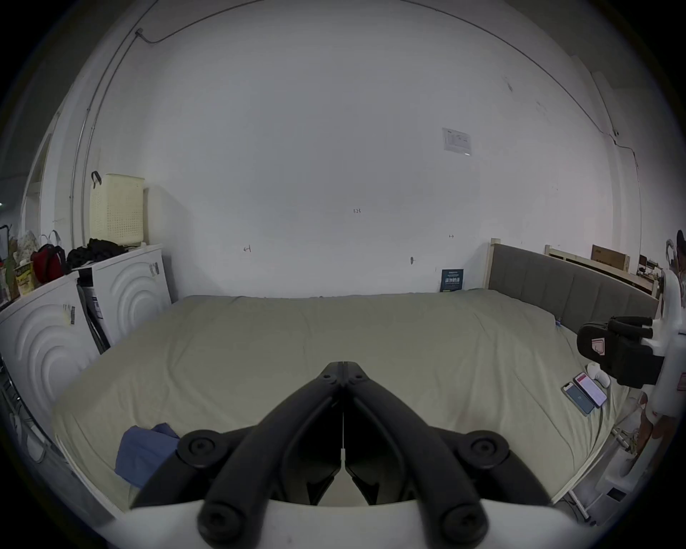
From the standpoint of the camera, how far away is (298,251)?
1128mm

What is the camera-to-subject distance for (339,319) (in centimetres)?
83.6

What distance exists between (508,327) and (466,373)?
395 millimetres

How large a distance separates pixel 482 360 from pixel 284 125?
4.730ft

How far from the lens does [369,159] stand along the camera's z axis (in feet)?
3.346

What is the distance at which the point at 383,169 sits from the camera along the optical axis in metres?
1.039

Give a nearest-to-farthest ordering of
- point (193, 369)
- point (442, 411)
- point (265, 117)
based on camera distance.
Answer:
point (442, 411) < point (193, 369) < point (265, 117)

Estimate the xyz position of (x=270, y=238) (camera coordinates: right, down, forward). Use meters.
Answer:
(-0.414, -0.207, 1.100)

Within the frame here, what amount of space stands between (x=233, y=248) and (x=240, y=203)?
27.1cm

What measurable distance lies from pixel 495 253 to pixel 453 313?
625 millimetres

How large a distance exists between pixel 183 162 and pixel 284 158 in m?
0.721

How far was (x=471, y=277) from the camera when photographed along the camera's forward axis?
4.056 ft

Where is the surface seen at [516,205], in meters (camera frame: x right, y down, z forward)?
(1.326, -0.534, 1.117)

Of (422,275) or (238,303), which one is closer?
(238,303)

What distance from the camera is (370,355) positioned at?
1.969 ft

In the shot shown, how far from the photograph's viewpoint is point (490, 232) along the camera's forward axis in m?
1.160

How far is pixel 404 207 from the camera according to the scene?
43.27 inches

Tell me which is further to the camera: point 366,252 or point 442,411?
point 366,252

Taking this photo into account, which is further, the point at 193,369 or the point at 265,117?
the point at 265,117

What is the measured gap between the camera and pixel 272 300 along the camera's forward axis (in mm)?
1029

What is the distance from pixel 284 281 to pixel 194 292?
2.233 ft

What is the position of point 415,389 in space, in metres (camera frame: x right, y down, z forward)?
(0.187, 0.294, 0.448)

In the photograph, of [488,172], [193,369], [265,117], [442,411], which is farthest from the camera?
[488,172]
